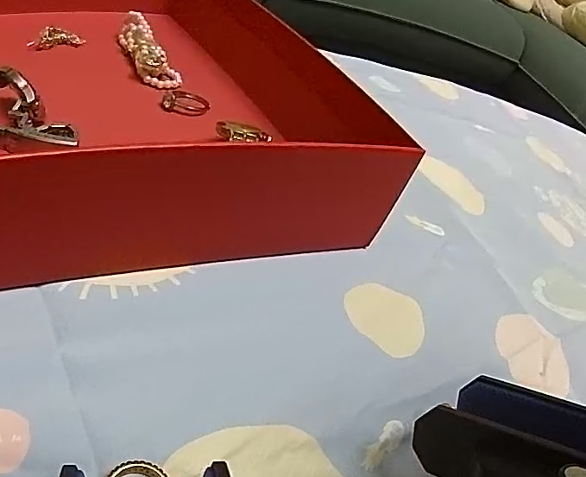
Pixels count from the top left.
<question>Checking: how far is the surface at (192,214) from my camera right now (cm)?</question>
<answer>~15.5 cm</answer>
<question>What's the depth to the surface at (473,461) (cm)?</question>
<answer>~11.5 cm</answer>
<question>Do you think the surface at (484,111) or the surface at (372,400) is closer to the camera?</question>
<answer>The surface at (372,400)</answer>
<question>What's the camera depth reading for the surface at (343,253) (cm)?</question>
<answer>~21.1 cm</answer>
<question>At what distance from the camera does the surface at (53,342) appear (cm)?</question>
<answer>~13.4 cm</answer>
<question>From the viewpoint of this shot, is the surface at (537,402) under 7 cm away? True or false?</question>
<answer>False</answer>
